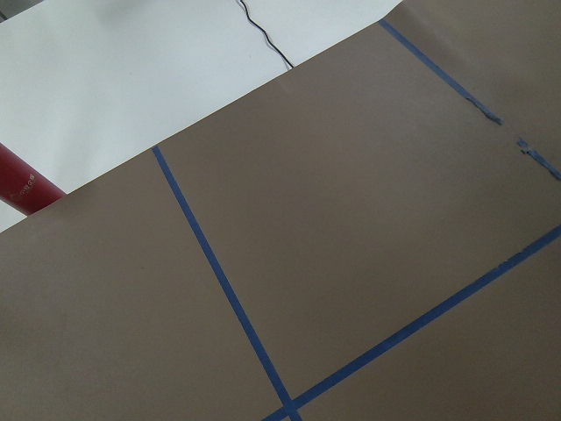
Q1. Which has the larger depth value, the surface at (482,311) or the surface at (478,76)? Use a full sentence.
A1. From the camera's viewpoint, the farther of the surface at (482,311) and the surface at (478,76) is the surface at (478,76).

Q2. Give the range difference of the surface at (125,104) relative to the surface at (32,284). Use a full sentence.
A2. The surface at (125,104) sits deeper in the scene than the surface at (32,284), by 27 centimeters.

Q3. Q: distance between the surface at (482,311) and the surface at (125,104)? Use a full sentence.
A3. The segment joining the surface at (482,311) and the surface at (125,104) has a length of 71 centimeters.

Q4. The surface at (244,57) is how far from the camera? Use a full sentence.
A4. In camera coordinates, the surface at (244,57) has a depth of 80 centimeters.

